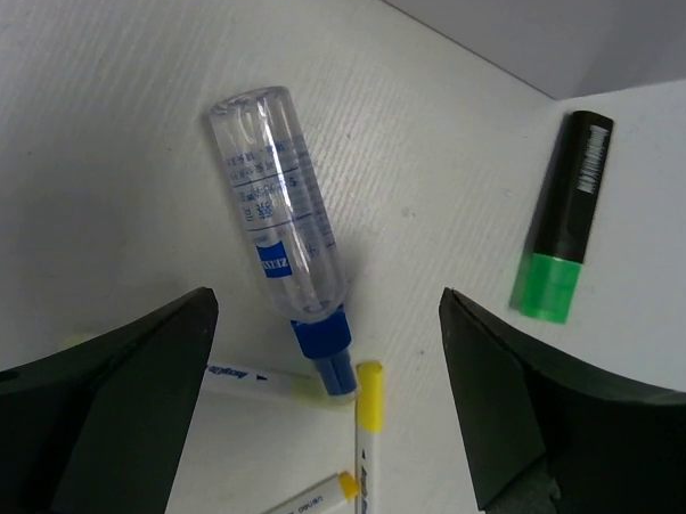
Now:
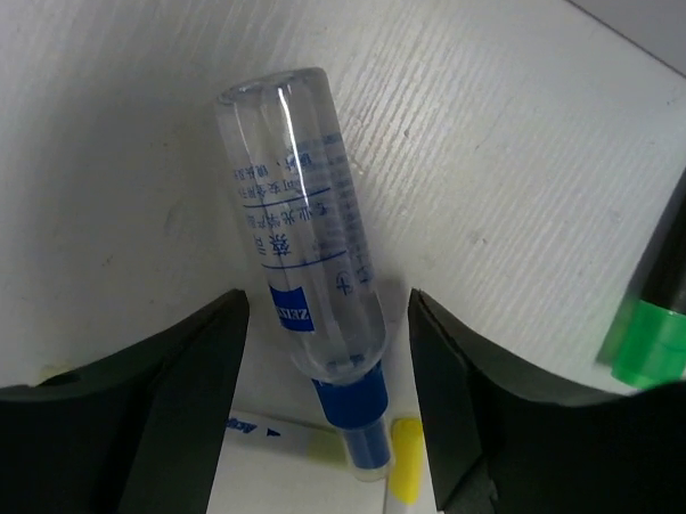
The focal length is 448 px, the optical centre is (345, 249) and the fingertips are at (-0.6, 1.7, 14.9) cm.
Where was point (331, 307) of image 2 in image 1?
[304, 258]
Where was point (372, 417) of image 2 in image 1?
[338, 349]
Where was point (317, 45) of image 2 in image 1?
[279, 73]
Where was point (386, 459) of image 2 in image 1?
[353, 387]
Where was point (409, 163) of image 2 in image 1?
[352, 157]
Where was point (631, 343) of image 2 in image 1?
[531, 287]
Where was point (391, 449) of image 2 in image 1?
[357, 380]
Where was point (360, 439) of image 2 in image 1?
[329, 367]
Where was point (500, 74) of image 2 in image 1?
[413, 91]
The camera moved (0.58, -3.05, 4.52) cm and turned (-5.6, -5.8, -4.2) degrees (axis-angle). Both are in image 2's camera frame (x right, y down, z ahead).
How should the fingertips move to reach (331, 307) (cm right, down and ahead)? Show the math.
In image 1: (304, 258)
Lens distortion: small
With the camera's turn undone = (304, 258) rotated by (5.6, 5.8, 4.2) degrees = (350, 213)
Parallax in y = 213 - 307 = -94 px
Pixels from centre = 213 - 249 = -36 px
Depth = (focal length × move down - pixels from centre × move ahead) / parallax = (448 × (-3.05) - (-36) × 4.52) / (-94) = (-1366.4 - (-162.72)) / (-94) = -1203.68 / (-94) = 12.8 cm
Right of the camera = (x - centre x) × depth / focal length = (331 - 345) × 12.8 / 448 = -0.4 cm
Down from the camera = (y - centre y) × depth / focal length = (307 - 249) × 12.8 / 448 = 1.7 cm
Offset = (right, down, depth) - fingertips = (-0.4, 1.7, 12.8) - (-0.6, 1.7, 14.9) = (0.2, 0.0, -2.1) cm
Between the fingers? maybe
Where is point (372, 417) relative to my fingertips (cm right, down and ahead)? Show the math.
In image 1: (338, 349)
Lens distortion: small
With the camera's turn undone = (338, 349) rotated by (5.6, 5.8, 4.2) degrees = (378, 305)
Parallax in y = 305 - 417 = -112 px
Pixels from centre = 305 - 249 = 56 px
Depth = (focal length × move down - pixels from centre × move ahead) / parallax = (448 × (-3.05) - 56 × 4.52) / (-112) = (-1366.4 - 253.12) / (-112) = -1619.52 / (-112) = 14.5 cm
Right of the camera = (x - centre x) × depth / focal length = (372 - 345) × 14.5 / 448 = 0.9 cm
Down from the camera = (y - centre y) × depth / focal length = (417 - 249) × 14.5 / 448 = 5.4 cm
Offset = (right, down, depth) - fingertips = (0.9, 5.4, 14.5) - (-0.6, 1.7, 14.9) = (1.5, 3.7, -0.4) cm
Between the fingers? no
